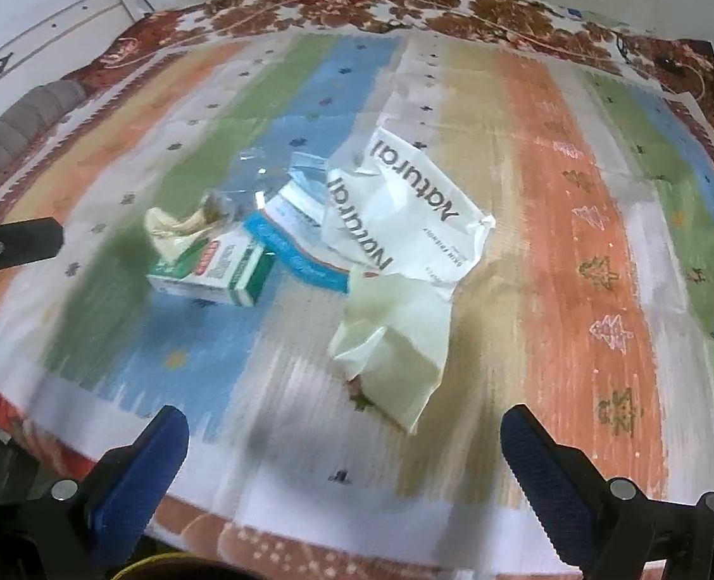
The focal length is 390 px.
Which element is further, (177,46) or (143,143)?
(177,46)

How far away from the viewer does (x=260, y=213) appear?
306 millimetres

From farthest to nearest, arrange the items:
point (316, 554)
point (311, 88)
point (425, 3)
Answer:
1. point (425, 3)
2. point (311, 88)
3. point (316, 554)

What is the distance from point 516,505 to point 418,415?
0.09 meters

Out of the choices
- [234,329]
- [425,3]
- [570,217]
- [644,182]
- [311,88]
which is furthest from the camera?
[425,3]

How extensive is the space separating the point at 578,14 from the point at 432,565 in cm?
118.4

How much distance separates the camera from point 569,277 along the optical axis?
30.2 cm

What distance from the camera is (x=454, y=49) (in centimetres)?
64.1

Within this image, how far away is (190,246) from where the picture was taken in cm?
30.6

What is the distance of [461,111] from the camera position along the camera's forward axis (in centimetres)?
47.3

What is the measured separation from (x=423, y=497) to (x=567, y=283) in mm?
213

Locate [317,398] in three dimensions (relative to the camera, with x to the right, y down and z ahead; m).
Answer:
(-0.025, 0.070, 0.245)

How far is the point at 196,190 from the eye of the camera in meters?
0.40

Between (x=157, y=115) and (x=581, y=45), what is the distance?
92.4 cm

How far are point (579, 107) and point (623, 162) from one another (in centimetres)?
15.7

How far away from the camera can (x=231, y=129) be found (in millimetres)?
480

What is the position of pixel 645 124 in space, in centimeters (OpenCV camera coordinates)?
(49.9, -28.8, 48.9)

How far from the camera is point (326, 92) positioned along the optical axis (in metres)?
0.53

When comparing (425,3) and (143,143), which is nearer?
(143,143)

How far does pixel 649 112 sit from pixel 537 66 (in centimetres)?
24.1

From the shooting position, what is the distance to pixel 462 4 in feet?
2.53

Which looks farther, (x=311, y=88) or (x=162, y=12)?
(x=162, y=12)

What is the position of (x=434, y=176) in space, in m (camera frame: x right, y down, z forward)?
(0.058, -0.085, 0.279)
